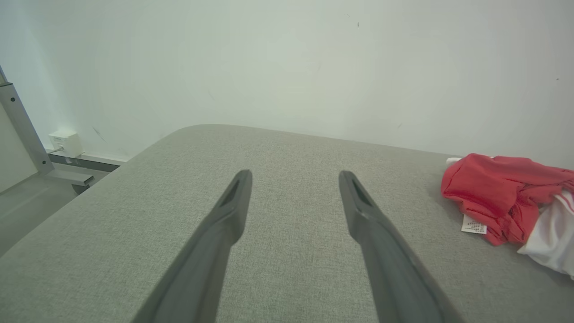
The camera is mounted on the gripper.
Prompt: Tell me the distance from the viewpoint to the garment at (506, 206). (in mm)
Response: 244 mm.

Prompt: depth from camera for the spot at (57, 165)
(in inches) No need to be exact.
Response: 31 in.

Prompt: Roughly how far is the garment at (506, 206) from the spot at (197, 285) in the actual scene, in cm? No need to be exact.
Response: 34 cm.

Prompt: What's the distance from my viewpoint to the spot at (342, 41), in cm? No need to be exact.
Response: 56 cm.

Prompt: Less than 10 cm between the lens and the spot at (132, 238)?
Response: No.

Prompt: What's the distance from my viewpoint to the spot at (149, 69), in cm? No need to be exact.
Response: 65 cm.

